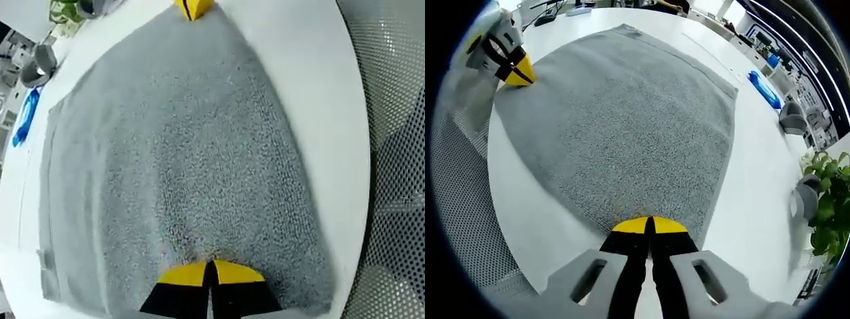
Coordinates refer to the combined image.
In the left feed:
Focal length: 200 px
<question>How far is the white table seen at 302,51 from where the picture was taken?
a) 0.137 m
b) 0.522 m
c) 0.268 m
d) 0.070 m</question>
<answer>a</answer>
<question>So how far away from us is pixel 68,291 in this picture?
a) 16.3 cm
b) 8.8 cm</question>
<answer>a</answer>
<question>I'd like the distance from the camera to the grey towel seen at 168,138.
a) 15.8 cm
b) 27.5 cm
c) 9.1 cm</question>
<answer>a</answer>
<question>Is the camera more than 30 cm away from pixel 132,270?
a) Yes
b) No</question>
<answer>b</answer>
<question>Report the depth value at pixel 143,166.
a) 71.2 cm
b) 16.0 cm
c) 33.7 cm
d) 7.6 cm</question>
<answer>b</answer>
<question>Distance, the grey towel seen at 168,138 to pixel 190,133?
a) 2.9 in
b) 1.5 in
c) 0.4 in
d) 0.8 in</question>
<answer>d</answer>
